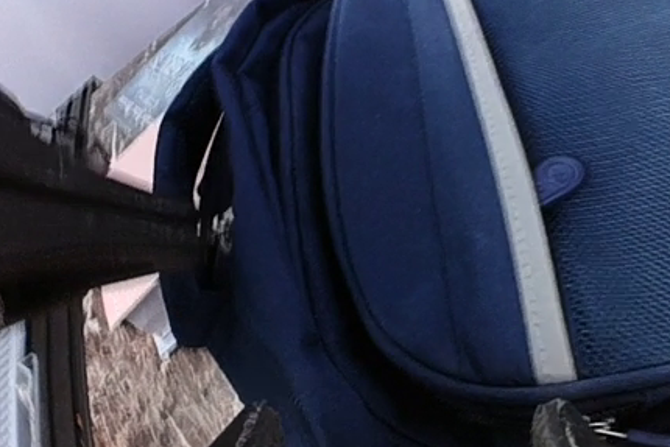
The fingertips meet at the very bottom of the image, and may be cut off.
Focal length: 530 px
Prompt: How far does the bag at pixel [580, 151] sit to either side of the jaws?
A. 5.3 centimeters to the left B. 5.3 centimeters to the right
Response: B

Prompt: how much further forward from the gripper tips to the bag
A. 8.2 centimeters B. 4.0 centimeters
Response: A

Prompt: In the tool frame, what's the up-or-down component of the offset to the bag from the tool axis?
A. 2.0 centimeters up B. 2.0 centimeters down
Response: A

